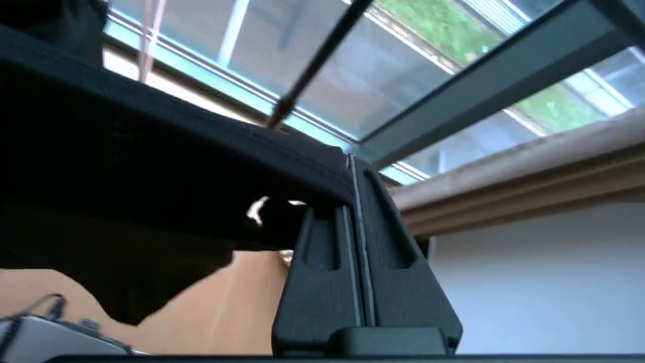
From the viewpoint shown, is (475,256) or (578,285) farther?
(475,256)

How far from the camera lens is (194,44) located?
125.1 cm

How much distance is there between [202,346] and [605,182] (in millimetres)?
1264

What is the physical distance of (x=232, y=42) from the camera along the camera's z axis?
1.179 metres

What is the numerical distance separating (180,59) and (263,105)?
1.189ft

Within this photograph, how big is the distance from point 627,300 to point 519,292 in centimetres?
28.1

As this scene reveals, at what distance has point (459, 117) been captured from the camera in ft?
3.130

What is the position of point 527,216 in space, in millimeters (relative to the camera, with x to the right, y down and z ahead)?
(710, 114, 1110)

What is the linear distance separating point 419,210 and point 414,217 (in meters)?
0.046

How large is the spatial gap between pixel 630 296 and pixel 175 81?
1.601m

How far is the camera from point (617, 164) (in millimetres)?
745

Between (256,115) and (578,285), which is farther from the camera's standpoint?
(256,115)

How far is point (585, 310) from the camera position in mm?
883

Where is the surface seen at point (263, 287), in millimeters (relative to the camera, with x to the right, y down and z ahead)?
(-215, 395, 1228)

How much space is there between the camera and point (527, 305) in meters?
1.020

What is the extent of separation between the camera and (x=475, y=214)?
1.143m

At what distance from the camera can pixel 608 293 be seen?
0.851 m

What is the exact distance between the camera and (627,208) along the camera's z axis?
2.865ft

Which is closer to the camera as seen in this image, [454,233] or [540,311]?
[540,311]

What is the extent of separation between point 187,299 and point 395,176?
3.517 ft

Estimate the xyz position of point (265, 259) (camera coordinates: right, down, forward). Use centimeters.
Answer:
(-21.2, 29.6, 126.0)
